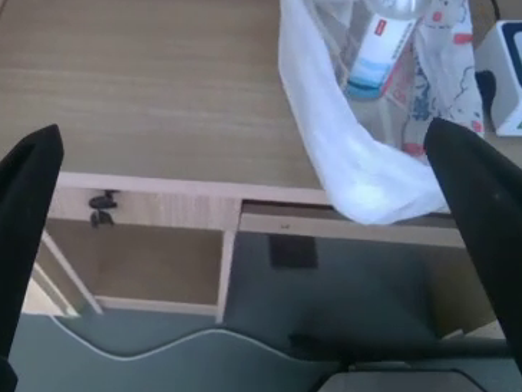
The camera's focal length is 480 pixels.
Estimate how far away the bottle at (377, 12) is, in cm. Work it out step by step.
Physical span ≈ 5.0 cm
Edge pixels: (357, 2), (412, 31)
Span in the image = sqrt((412 - 357)^2 + (31 - 2)^2) = 62 px
Distance = focal length * physical span / span in the image = 480 * 5.0 / 62 = 38.7 cm
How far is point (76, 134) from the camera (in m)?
0.496
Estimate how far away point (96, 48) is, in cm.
56.4
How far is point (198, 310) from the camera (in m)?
1.030
